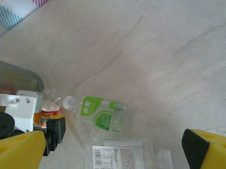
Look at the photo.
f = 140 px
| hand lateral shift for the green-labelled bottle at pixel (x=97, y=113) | left: 3.0 centimetres |
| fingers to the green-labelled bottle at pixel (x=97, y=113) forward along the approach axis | 15.2 centimetres |
